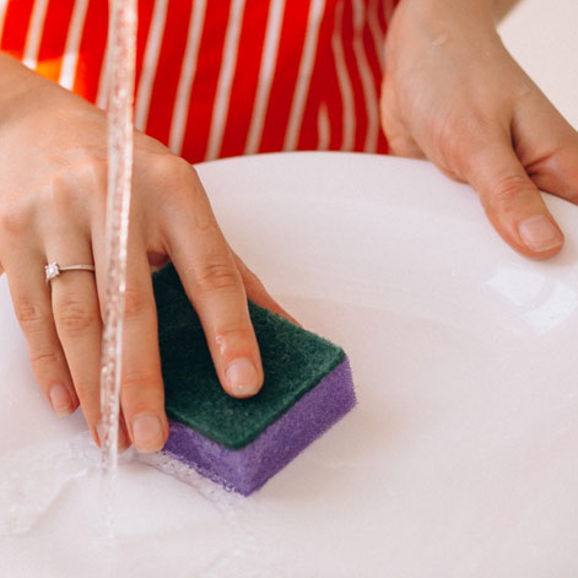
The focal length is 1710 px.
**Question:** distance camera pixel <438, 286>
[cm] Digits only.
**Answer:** 75

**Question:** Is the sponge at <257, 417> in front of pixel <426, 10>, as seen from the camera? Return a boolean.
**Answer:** true

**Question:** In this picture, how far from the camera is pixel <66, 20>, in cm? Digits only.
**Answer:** 90

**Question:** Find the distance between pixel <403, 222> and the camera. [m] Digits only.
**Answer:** 0.78

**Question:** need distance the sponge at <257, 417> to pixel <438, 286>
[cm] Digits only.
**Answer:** 13

